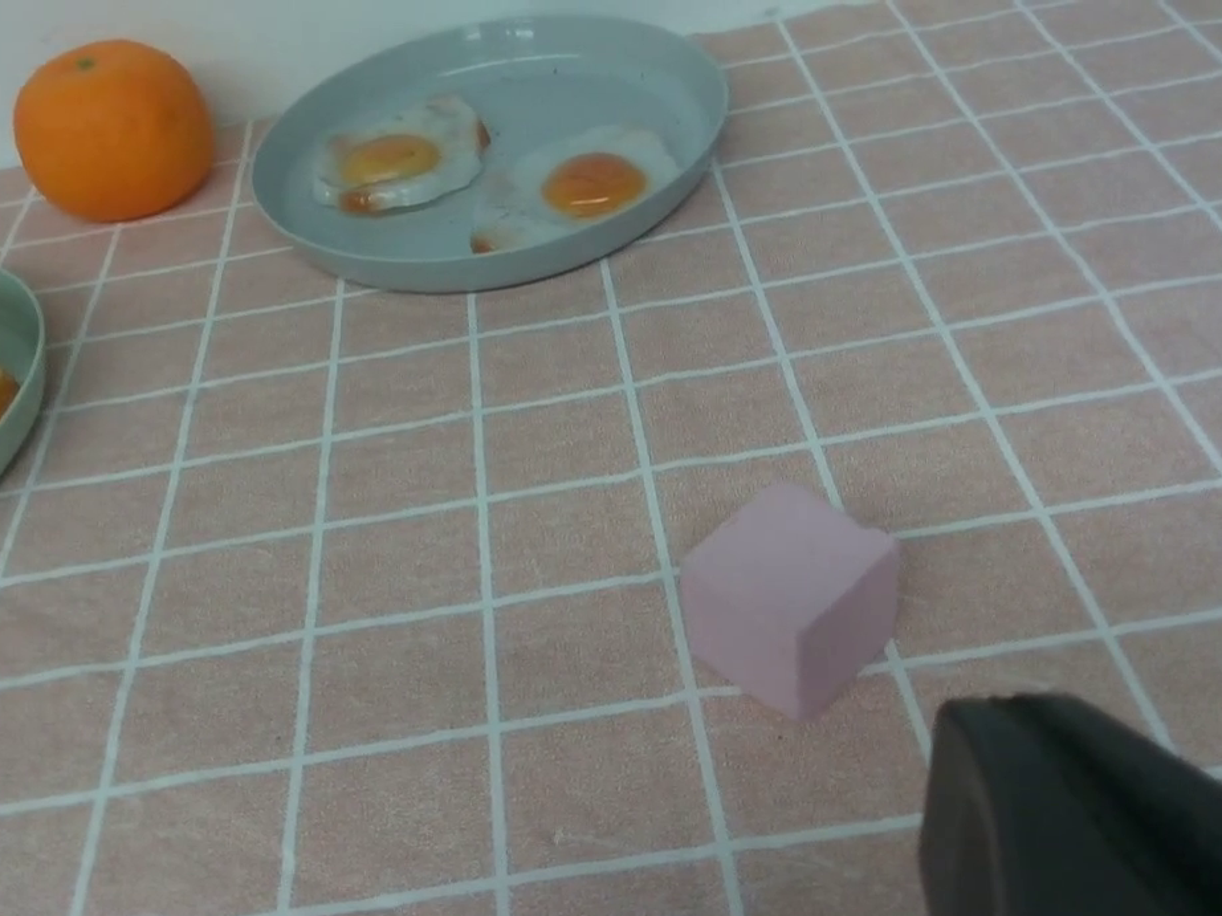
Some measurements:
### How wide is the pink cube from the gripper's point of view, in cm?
4.9 cm.

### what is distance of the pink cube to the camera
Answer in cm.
25.9 cm.

